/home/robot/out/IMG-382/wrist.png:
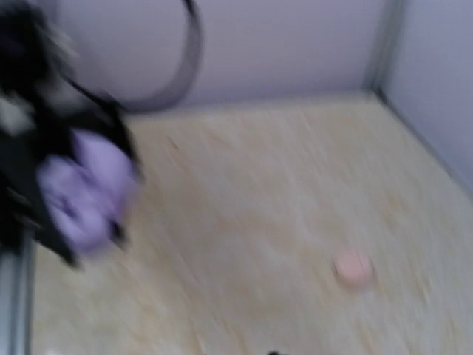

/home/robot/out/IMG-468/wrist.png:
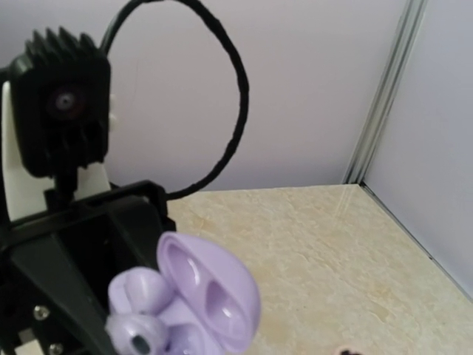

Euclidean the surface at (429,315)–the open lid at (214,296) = 56 cm
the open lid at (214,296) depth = 11 cm
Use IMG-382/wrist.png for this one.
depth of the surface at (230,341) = 40 cm
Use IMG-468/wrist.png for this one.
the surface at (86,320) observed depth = 11 cm
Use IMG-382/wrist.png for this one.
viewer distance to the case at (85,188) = 17 cm
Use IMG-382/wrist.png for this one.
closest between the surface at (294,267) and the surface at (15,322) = The surface at (15,322)
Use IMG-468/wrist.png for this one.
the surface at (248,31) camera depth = 63 cm
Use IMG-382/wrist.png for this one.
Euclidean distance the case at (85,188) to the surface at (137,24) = 55 cm
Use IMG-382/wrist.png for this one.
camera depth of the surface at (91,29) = 61 cm
